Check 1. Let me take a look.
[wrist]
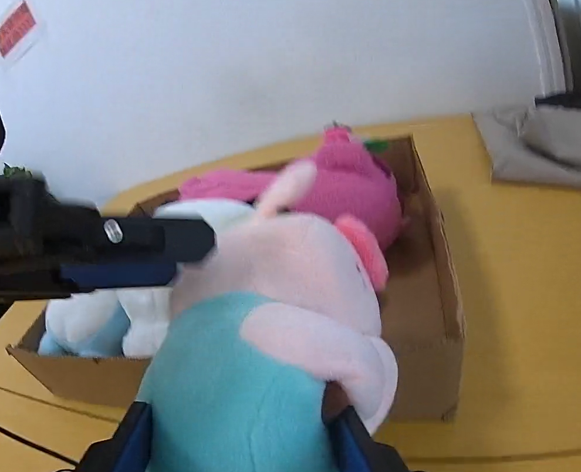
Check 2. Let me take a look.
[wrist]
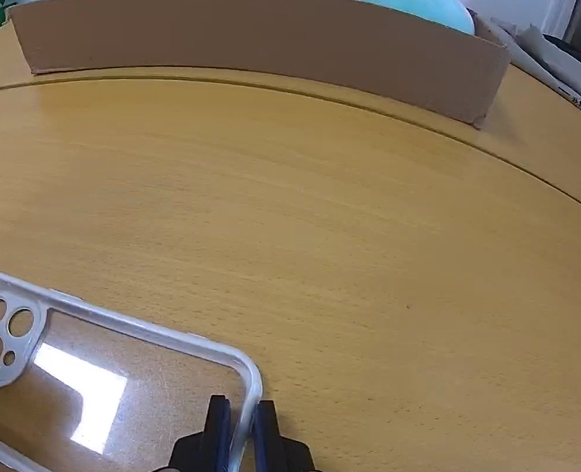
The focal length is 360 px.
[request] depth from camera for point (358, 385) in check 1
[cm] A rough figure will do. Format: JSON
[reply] {"answer_cm": 11}
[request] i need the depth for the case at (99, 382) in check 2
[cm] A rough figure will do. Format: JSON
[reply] {"answer_cm": 11}
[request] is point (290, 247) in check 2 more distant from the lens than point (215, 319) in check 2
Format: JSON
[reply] {"answer": true}
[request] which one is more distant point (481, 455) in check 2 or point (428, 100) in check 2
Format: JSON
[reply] {"answer": "point (428, 100) in check 2"}
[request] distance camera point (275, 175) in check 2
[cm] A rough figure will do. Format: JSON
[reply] {"answer_cm": 20}
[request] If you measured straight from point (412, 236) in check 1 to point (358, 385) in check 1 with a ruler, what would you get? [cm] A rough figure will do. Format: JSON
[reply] {"answer_cm": 31}
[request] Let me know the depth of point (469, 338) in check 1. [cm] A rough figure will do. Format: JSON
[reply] {"answer_cm": 27}
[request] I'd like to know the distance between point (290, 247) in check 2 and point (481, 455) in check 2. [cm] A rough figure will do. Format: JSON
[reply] {"answer_cm": 12}
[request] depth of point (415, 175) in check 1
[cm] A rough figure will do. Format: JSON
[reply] {"answer_cm": 46}
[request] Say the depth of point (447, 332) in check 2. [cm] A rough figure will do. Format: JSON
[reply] {"answer_cm": 15}
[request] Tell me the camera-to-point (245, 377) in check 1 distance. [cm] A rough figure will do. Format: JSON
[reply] {"answer_cm": 10}
